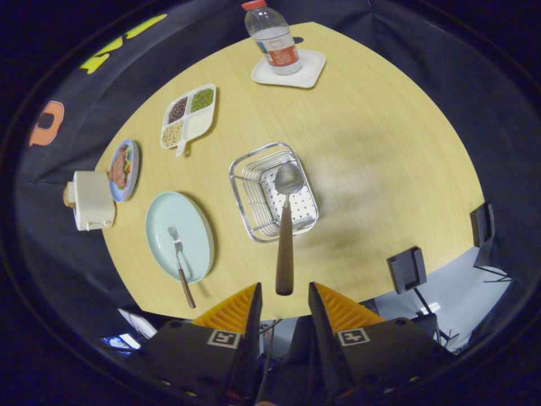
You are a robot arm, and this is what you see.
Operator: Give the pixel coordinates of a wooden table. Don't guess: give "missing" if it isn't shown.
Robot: [374, 141]
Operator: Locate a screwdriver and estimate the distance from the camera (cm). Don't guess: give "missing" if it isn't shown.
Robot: missing
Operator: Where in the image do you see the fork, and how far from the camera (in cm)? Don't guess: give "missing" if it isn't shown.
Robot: [180, 265], 33.0 cm
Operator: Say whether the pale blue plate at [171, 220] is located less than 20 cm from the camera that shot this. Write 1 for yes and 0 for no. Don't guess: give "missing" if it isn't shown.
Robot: 0
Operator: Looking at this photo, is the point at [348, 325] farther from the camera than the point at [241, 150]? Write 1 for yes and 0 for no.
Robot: 0
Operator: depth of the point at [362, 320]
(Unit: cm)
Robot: approximately 6.9 cm
